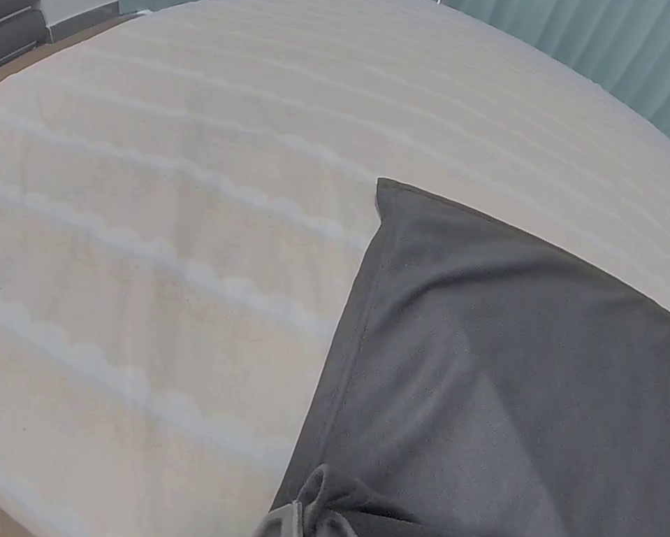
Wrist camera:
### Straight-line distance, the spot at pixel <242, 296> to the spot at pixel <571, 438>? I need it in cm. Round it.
They're about 22 centimeters apart.

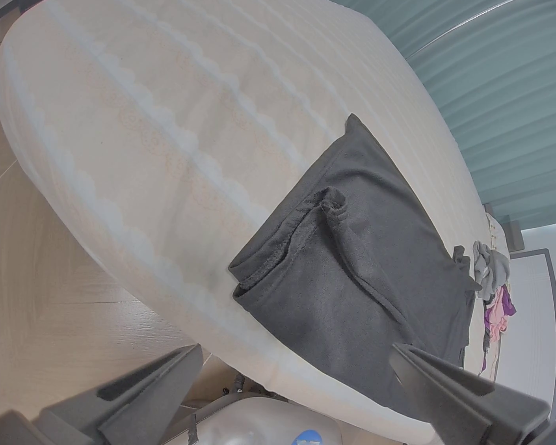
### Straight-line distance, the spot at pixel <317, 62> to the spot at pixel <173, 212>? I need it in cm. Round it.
They're about 32 centimeters apart.

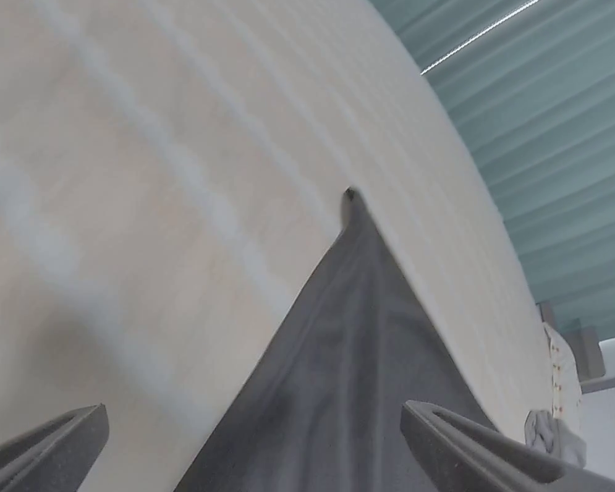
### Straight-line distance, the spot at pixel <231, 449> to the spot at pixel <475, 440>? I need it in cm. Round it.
They're about 9 centimeters apart.

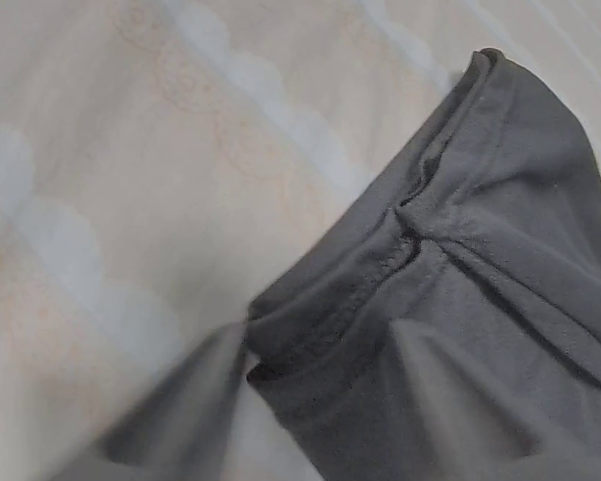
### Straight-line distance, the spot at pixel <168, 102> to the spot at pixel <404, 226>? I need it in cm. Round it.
They're about 9 centimeters apart.

